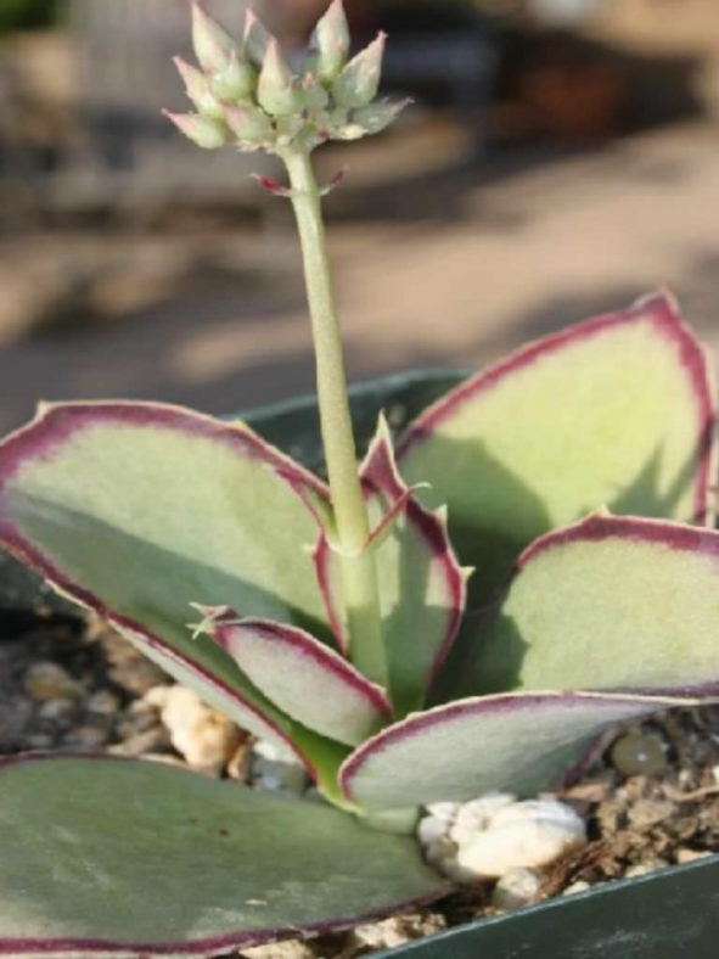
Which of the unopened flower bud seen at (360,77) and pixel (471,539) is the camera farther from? Pixel (471,539)
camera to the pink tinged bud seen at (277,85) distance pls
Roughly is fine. 28 cm
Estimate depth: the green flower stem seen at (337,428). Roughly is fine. 30 cm
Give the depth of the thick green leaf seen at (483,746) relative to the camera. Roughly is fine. 30 cm
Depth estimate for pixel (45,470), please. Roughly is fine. 34 cm
